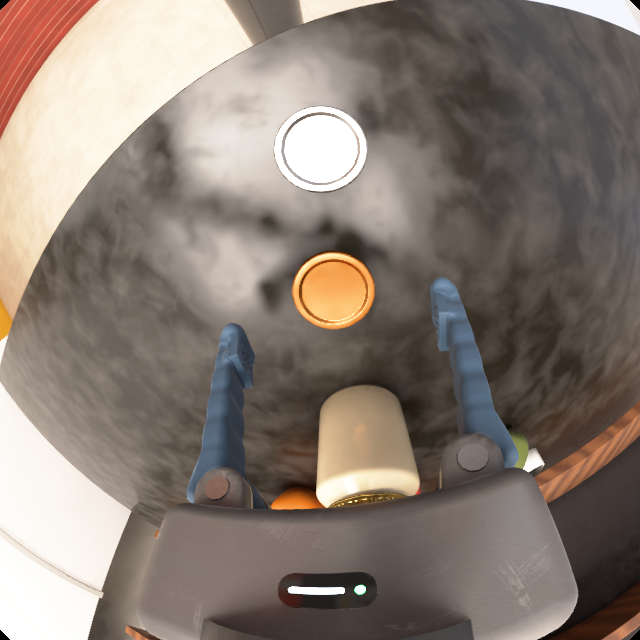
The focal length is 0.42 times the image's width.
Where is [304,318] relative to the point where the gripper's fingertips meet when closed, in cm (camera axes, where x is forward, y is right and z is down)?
(4.4, -2.4, -0.2)

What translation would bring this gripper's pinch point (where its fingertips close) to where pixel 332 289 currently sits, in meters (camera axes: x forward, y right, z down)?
(0.016, -0.003, -0.022)

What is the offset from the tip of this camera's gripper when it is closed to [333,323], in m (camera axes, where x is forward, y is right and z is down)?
(0.027, -0.001, 0.002)

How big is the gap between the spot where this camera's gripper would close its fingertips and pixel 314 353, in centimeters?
6.9

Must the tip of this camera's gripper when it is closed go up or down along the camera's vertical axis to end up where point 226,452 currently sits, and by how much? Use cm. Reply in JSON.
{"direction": "down", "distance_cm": 4.9}

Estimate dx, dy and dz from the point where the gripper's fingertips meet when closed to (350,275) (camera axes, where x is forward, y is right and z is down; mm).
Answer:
(11, 10, -32)

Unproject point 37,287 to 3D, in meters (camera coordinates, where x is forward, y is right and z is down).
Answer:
(0.211, -0.372, -0.043)

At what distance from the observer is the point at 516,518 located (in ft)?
0.11

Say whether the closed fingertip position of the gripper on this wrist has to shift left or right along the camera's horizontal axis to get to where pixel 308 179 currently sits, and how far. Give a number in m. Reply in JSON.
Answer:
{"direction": "left", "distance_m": 0.019}

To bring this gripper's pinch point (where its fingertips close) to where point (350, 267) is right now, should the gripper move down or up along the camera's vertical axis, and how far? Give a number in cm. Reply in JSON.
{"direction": "up", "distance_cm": 3.7}

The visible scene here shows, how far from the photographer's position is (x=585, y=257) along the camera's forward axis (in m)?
0.18

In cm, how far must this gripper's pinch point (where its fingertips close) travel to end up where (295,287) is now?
4.0

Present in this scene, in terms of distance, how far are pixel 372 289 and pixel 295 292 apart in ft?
0.18

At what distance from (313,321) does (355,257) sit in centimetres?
5.8

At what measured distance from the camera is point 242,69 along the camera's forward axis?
127 millimetres

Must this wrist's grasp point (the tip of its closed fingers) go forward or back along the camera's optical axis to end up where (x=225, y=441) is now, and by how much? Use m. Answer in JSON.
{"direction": "back", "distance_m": 0.084}

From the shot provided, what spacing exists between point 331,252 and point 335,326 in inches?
2.25

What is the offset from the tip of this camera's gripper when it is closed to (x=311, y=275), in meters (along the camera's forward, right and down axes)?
(0.011, -0.018, -0.032)

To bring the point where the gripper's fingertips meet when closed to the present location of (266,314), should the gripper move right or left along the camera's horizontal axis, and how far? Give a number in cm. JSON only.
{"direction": "left", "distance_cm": 5.6}

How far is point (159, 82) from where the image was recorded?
73.5 centimetres
